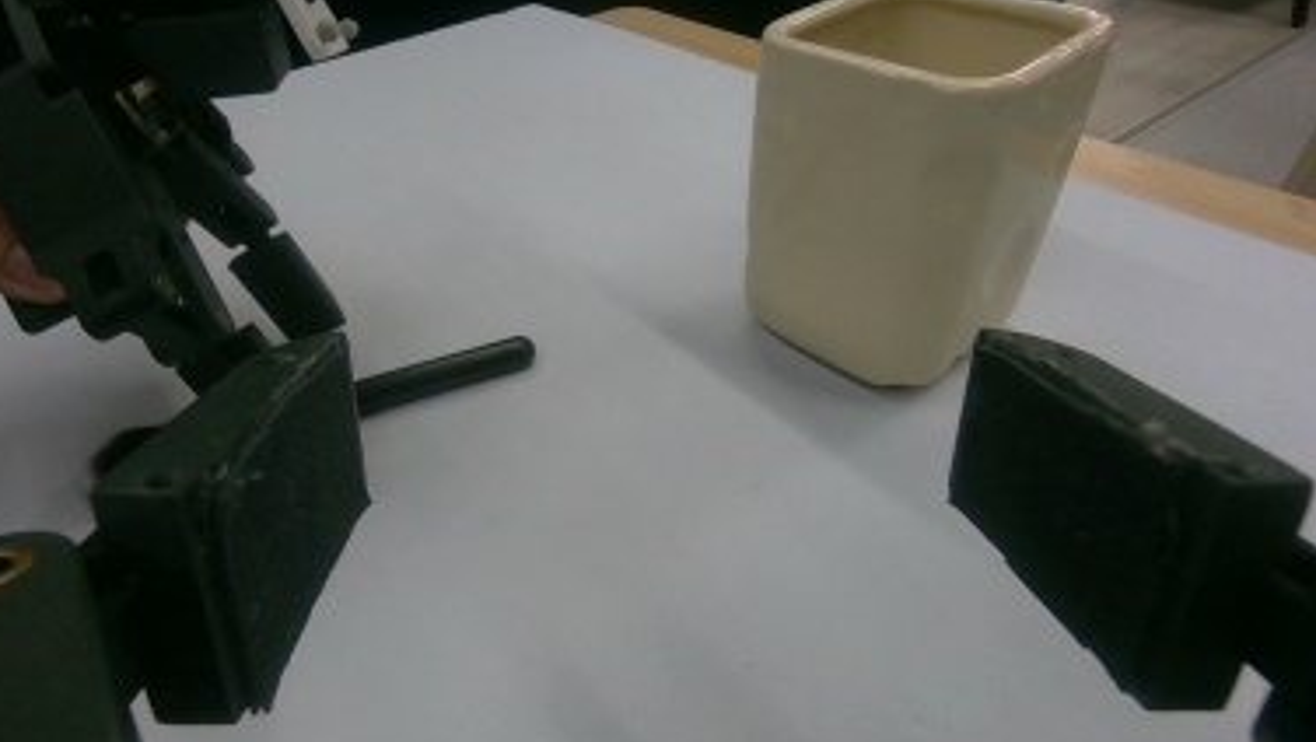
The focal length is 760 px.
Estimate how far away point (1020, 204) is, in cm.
22.7
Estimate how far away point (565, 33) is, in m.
0.573
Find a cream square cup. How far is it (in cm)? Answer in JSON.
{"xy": [918, 169], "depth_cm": 20.8}
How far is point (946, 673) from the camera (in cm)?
18.6
